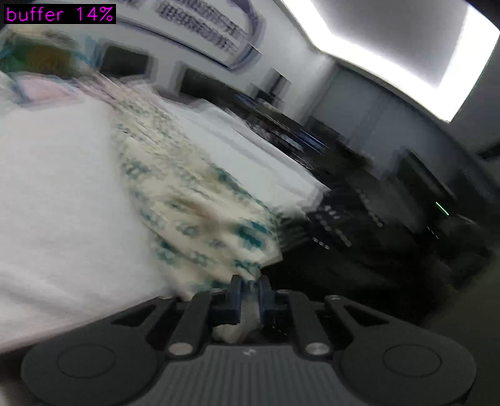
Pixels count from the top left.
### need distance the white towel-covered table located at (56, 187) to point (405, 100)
482 cm

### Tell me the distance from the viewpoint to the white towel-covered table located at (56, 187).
17 cm

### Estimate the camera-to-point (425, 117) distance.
296 cm

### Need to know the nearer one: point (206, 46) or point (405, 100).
Point (206, 46)

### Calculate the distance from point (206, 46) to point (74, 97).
296 cm

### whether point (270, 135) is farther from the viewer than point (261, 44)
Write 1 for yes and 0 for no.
0

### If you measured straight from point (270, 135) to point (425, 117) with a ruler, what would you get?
390 cm

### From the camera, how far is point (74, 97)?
36 cm

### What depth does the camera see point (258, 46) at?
291 cm

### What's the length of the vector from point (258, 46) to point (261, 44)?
8 cm

